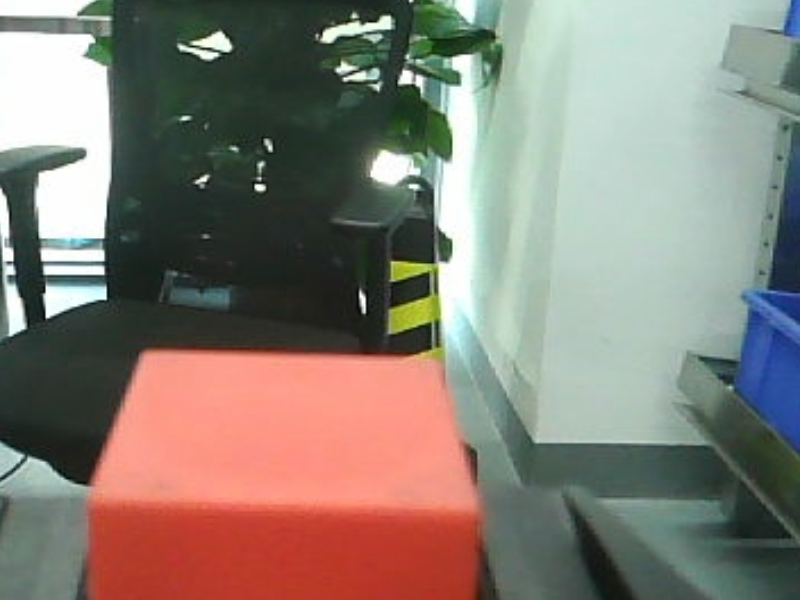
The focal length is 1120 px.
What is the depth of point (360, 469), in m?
0.088
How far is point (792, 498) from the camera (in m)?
1.496
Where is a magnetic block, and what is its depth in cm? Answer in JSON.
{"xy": [285, 507], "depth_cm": 8.3}
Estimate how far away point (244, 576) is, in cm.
8.4
